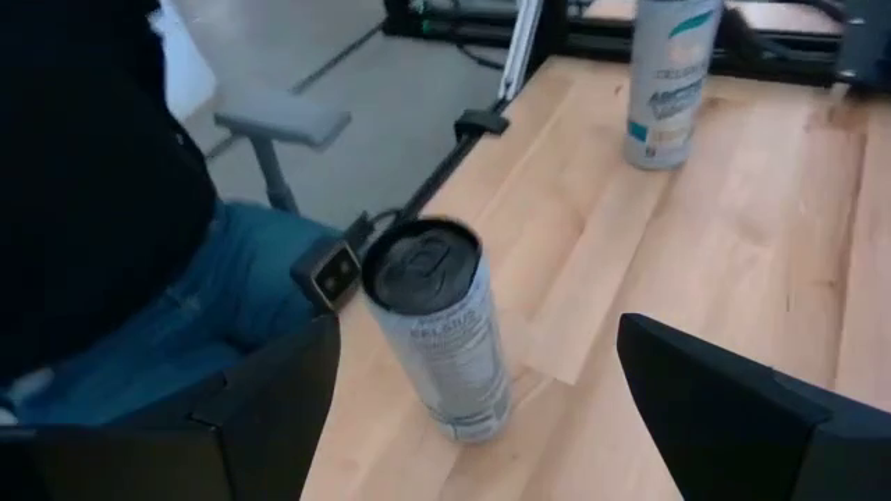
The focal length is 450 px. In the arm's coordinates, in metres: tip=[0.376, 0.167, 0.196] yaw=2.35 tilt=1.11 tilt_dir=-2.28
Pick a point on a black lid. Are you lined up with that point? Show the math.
Black lid: at (422, 258)
Where the gripper would land if it went straight down: below the picture
Gap right in the picture ≈ -0.029 m
Gap up in the picture ≈ 0.072 m
Picture right, in the arm's axes = (cos(yaw), sin(yaw)) = (cos(2.35), sin(2.35)) = (-0.703, 0.711)
Picture up, in the arm's axes = (-sin(yaw), cos(yaw)) = (-0.711, -0.703)
Move = gap right × picture right + gap up × picture up = -0.029 × (-0.703, 0.711) + 0.072 × (-0.711, -0.703) = (-0.031, -0.071) m
Goal = tip + move = (0.376, 0.167) + (-0.031, -0.071) = (0.345, 0.096) m
Length of the move = √((-0.031)² + (-0.071)²) = 0.077 m
Lined up (within 0.02 m)? 0.077 ≥ 0.02, so no
